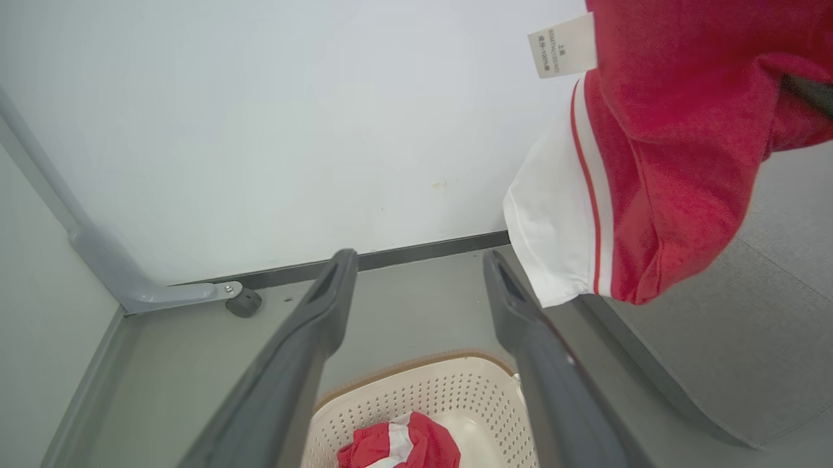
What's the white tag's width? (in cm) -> 3.0
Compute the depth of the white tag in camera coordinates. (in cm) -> 15.8
